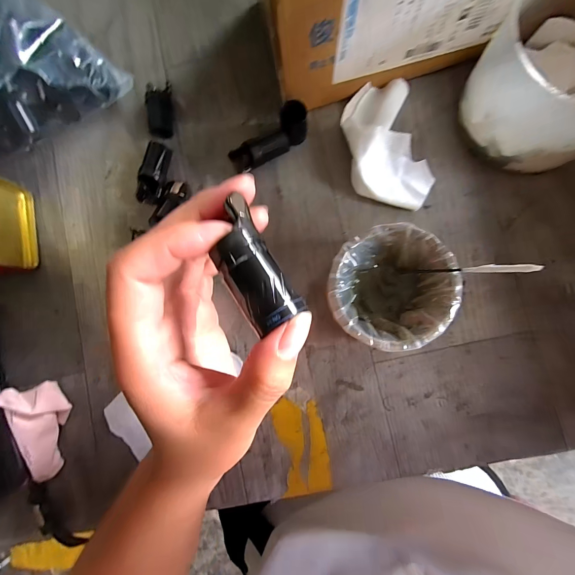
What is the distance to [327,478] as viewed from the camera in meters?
0.234

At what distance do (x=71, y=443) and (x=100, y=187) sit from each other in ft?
0.772

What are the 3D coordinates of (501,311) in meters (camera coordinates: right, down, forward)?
(0.174, 0.019, 0.232)

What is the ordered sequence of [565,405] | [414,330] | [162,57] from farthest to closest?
[162,57], [565,405], [414,330]

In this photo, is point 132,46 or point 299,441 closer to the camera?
point 299,441

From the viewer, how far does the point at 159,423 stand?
118 mm

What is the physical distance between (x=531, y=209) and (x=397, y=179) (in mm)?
112

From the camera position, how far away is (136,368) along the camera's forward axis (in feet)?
0.369

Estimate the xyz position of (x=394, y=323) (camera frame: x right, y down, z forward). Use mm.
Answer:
(77, 26, 204)

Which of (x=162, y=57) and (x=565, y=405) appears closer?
(x=565, y=405)

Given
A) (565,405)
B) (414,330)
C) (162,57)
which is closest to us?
(414,330)

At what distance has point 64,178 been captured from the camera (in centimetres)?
27.6

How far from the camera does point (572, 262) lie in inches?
9.07

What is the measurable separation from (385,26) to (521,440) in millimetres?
320

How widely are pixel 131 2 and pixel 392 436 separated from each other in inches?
18.61

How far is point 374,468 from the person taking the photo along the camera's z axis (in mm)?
232

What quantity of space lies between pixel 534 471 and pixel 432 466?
1018 mm

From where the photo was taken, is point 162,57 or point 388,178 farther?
point 162,57

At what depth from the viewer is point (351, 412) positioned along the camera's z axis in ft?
0.778

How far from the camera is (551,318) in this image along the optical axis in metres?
0.228

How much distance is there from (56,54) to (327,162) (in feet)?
0.786

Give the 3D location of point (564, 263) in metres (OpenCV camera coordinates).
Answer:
(0.224, -0.019, 0.231)

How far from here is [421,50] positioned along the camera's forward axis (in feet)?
0.729
